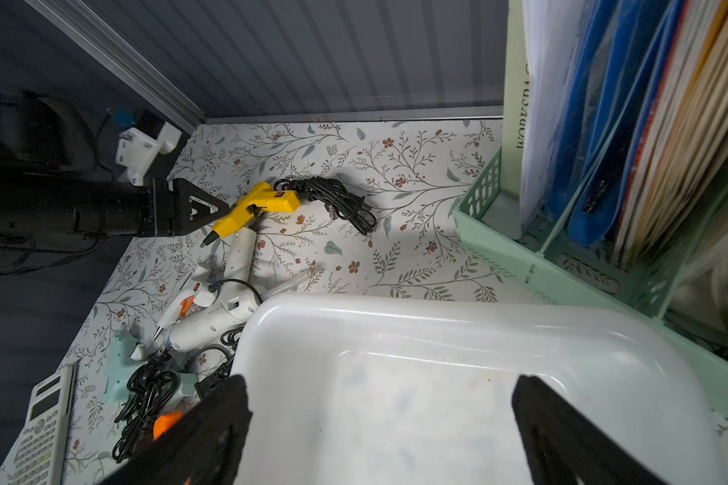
distance from camera to the storage box located at <388, 306>: 21.9 cm
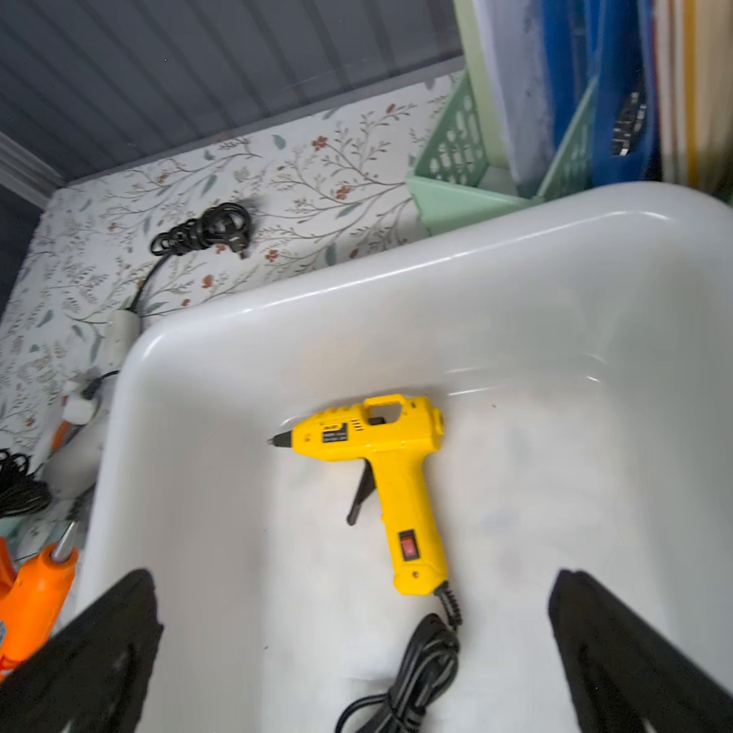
distance from camera to the yellow glue gun located at <384, 456>: 26.9 cm
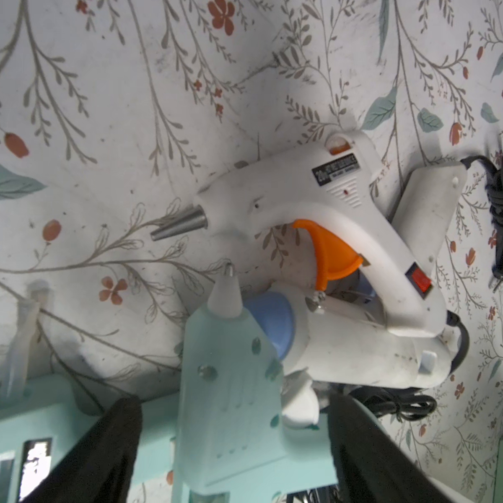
distance from camera to the mint-green hot melt glue gun located at <229, 392>: 9.4 cm
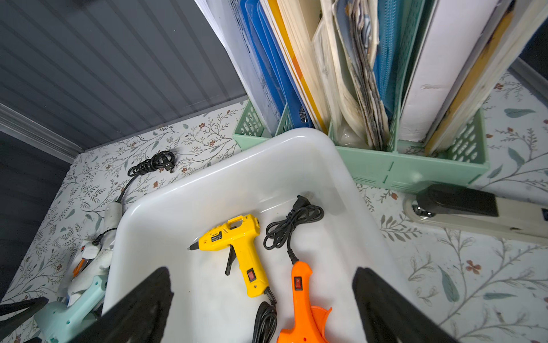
distance from camera to the yellow glue gun located at <237, 240>: 30.9 cm
